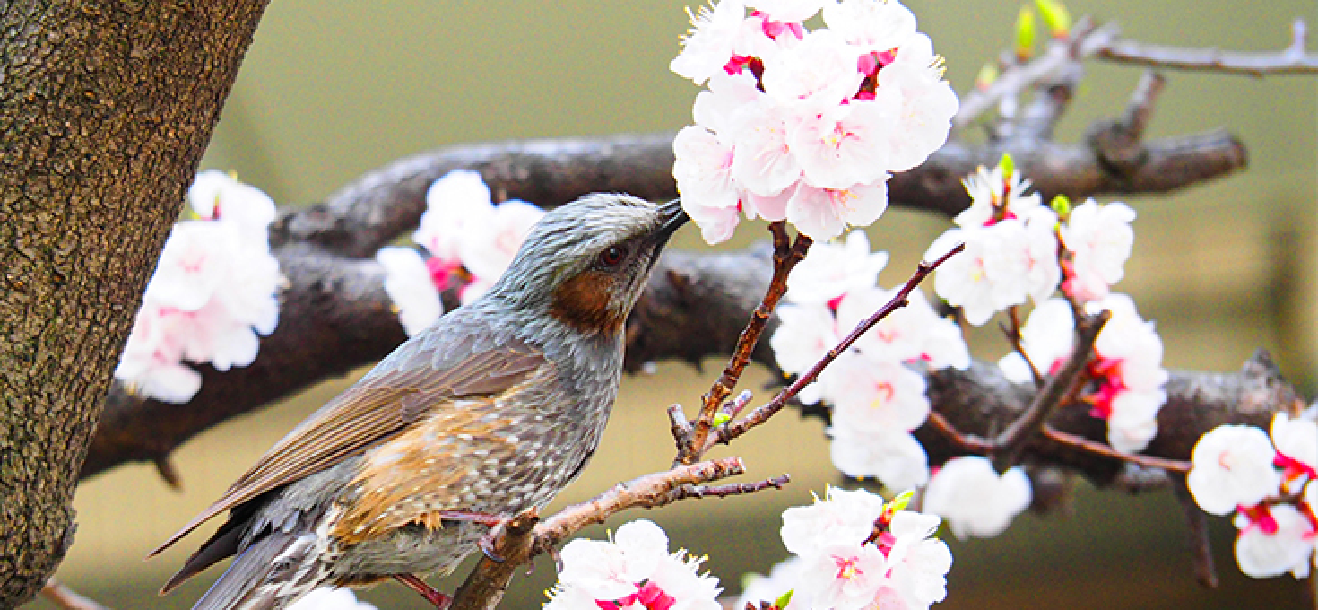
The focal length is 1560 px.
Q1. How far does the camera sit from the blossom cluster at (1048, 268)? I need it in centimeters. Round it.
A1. 49 centimeters

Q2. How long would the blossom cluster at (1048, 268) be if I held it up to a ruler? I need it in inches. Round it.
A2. 4 inches

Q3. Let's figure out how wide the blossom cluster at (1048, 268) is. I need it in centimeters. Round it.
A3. 6 centimeters

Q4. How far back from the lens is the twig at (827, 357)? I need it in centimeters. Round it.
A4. 37 centimeters

